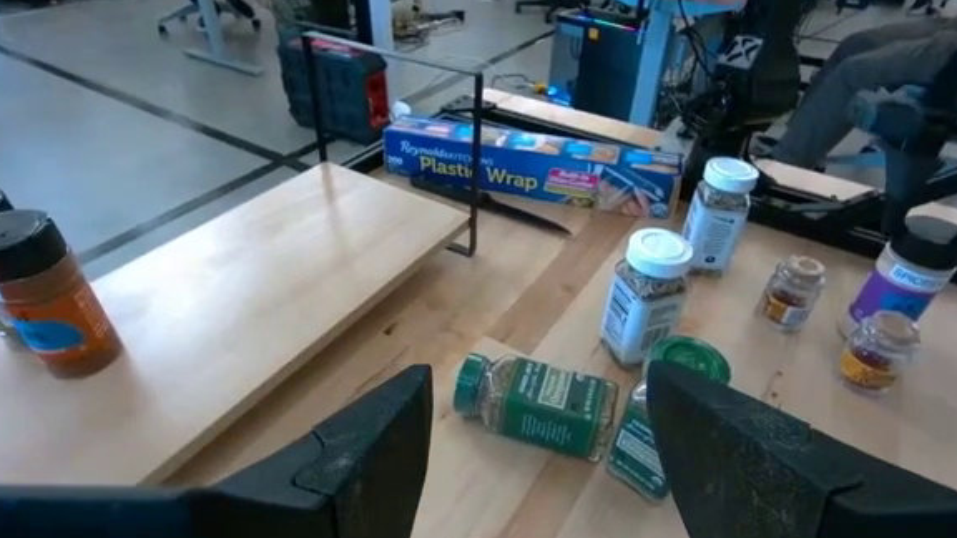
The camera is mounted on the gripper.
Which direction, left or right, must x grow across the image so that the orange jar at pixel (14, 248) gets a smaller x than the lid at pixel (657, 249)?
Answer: Right
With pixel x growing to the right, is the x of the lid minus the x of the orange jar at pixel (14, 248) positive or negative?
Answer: Positive
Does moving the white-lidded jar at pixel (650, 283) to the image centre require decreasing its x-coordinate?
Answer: Yes
